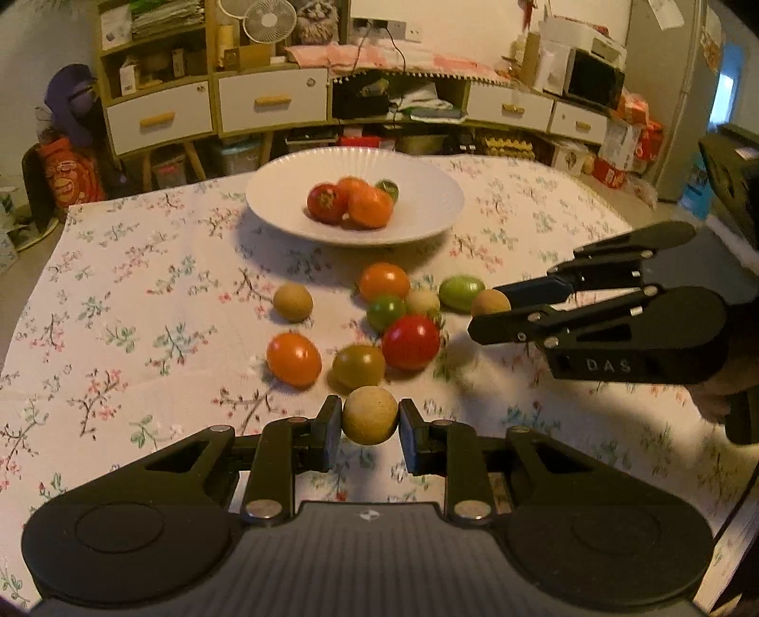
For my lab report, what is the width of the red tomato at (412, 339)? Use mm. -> About 36mm.
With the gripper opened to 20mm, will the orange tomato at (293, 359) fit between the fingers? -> Nope
